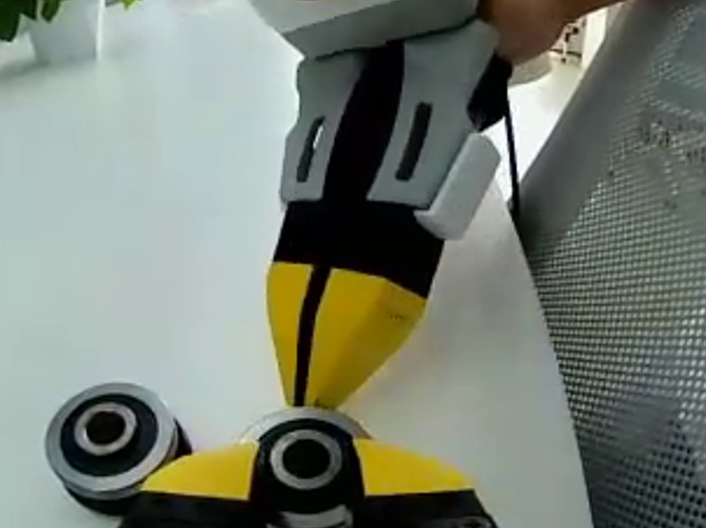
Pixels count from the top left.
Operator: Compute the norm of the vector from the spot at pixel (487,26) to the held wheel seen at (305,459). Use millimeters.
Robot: Around 140 millimeters.
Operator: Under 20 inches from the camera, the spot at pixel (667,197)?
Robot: Yes.
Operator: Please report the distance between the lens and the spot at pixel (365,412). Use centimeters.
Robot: Around 16.5 centimeters.
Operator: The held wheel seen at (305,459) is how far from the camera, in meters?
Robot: Around 0.129 meters.
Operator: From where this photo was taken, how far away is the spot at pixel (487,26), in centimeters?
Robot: Around 14.0 centimeters.
